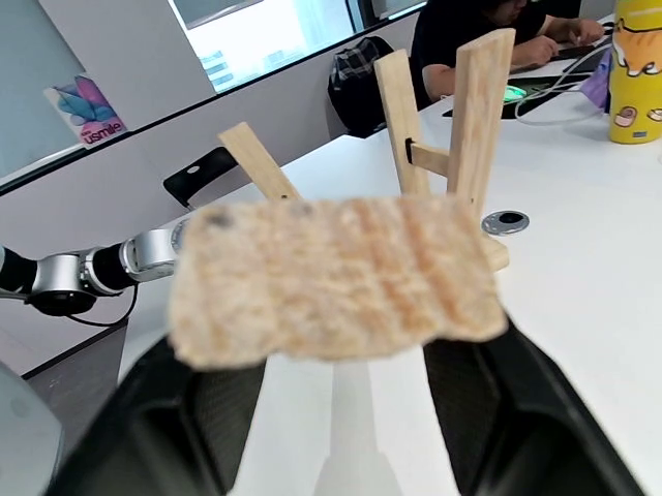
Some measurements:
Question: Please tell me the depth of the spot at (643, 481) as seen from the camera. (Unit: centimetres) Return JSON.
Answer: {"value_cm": 18.8}

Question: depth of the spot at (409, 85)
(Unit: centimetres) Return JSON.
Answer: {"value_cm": 34.6}

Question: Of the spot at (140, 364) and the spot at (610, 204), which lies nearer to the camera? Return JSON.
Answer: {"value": "spot at (140, 364)"}

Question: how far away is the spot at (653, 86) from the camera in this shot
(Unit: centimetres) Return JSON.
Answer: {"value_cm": 41.2}

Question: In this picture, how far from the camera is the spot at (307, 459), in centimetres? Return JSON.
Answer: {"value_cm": 27.1}

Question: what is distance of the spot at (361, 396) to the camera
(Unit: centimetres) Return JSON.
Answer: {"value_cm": 29.9}

